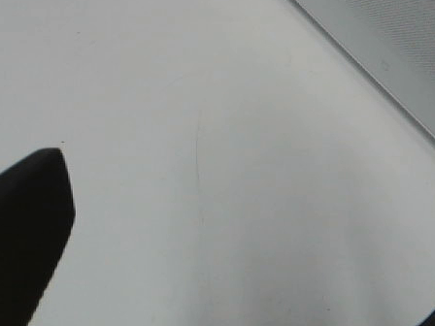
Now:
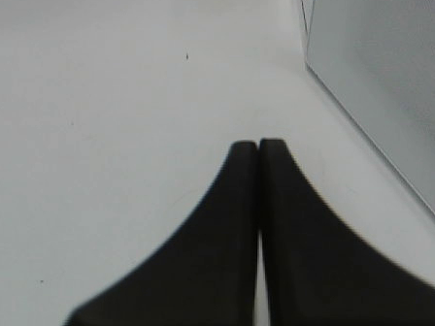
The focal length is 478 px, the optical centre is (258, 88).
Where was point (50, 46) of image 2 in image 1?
out of view
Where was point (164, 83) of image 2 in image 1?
[155, 2]
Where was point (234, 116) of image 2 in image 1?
[215, 24]
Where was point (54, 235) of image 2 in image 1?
[72, 109]
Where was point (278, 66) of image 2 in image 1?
out of view
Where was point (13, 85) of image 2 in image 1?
[26, 7]
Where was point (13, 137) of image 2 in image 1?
[30, 44]
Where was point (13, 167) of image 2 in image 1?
[32, 65]
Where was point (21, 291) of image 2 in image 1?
[49, 146]
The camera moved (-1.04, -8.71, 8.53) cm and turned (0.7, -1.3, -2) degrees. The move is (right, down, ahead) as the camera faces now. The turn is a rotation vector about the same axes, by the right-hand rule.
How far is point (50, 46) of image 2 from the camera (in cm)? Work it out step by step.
Match in image 1: out of view, so can't triangulate
Depth ≈ 48.0 cm
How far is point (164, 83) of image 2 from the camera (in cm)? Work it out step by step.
Match in image 1: (155, 2)
Lens distortion: small
Corrected for the turn = (155, 2) rotated by (-0.7, 1.3, 2) degrees = (169, 5)
Shift in y = 5 - 83 = -78 px
Pixels from centre = 5 - 88 = -83 px
Depth = (focal length * move down - pixels from centre * move ahead) / shift = (478 * (-8.71) - (-83) * 8.53) / (-78) = (-4163.38 - (-707.99)) / (-78) = -3455.39 / (-78) = 44.3 cm
